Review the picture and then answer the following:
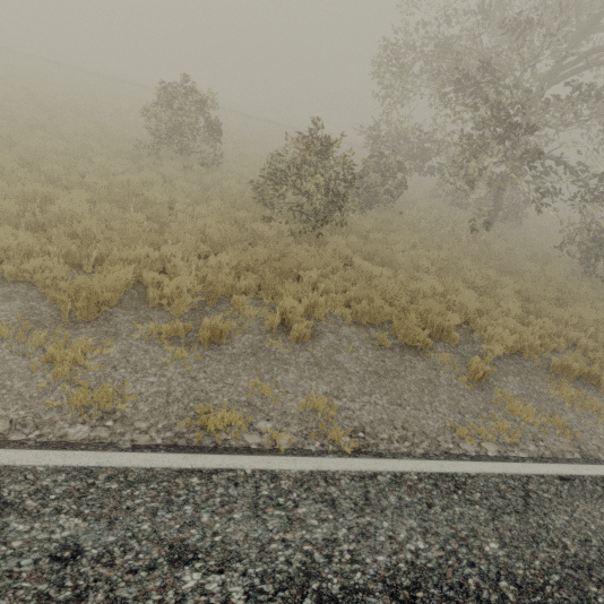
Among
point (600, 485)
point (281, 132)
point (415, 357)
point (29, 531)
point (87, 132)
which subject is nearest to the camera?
point (29, 531)

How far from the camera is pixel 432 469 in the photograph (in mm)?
4390

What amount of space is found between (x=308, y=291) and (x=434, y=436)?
3.47 m

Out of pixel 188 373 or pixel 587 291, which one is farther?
pixel 587 291

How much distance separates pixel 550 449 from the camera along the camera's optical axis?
17.6ft

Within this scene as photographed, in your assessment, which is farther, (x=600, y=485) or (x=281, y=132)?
(x=281, y=132)

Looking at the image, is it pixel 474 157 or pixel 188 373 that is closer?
pixel 188 373

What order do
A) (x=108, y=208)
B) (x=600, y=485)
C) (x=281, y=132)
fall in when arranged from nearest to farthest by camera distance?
(x=600, y=485) → (x=108, y=208) → (x=281, y=132)

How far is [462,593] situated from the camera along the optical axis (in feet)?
10.7

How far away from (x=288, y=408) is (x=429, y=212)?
15.0 meters

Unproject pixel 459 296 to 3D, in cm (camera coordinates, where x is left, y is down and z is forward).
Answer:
(-378, -14, 850)

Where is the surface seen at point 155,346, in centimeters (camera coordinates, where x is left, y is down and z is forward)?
(208, 62, 532)

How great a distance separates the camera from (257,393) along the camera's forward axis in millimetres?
5010

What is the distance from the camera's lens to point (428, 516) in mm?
3834

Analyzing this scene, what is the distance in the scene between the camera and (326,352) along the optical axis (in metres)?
6.16

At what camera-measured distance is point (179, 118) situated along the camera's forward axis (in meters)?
12.9

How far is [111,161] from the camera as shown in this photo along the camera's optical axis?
448 inches

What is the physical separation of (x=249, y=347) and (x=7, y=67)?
98.7ft

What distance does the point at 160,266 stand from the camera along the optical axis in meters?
7.21

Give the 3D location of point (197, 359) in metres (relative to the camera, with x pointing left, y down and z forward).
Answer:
(1.48, 0.80, 5.29)
